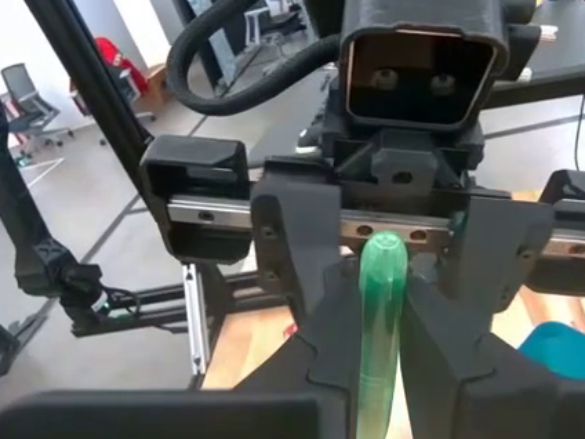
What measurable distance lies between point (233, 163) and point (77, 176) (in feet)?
16.191

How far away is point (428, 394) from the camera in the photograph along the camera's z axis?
0.244 feet

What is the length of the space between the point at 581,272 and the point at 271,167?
134 millimetres

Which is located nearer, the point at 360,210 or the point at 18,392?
the point at 360,210

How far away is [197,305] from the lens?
0.661 m

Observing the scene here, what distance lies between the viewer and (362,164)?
16.2cm

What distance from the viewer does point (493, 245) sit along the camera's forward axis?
139mm

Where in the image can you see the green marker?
[380,329]

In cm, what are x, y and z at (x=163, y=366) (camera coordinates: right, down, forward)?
(-53.8, 62.0, 193.6)

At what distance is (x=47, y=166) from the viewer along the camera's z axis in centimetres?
527.3

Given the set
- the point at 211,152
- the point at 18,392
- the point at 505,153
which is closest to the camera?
the point at 211,152

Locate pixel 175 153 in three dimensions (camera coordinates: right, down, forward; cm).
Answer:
(-4.0, -2.3, 15.9)

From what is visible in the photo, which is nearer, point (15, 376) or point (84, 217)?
point (15, 376)

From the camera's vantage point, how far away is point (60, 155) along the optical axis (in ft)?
17.744

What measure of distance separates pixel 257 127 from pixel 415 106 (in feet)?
12.788

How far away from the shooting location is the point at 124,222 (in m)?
3.378

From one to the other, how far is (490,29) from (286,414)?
0.122 meters

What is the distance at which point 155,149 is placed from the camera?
0.160 meters
